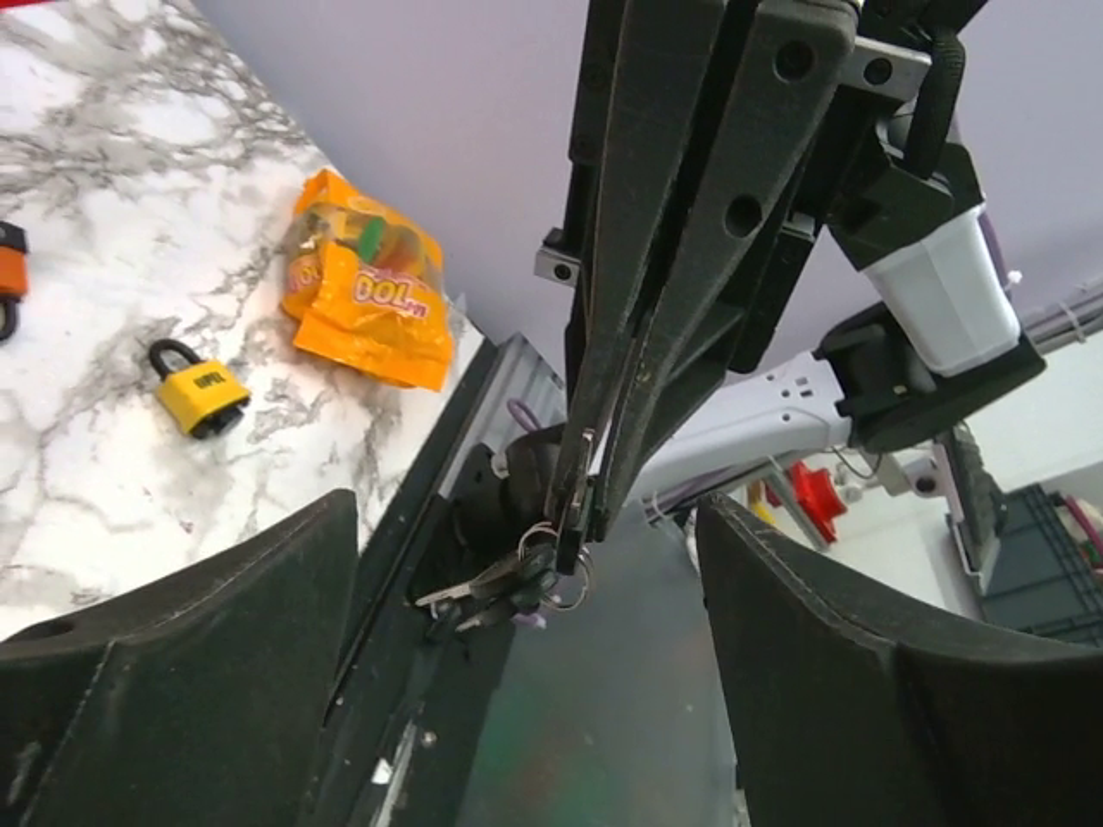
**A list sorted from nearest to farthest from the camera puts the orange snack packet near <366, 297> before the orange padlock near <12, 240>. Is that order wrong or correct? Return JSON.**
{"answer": "wrong"}

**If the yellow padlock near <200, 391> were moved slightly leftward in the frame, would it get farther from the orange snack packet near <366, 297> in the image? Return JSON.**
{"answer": "yes"}

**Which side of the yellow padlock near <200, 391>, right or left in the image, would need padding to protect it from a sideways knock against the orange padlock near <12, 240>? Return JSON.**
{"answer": "left"}

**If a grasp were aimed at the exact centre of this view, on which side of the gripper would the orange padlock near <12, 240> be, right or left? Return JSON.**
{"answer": "left"}

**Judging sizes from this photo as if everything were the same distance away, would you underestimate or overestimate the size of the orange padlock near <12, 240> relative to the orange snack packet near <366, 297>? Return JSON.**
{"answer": "overestimate"}

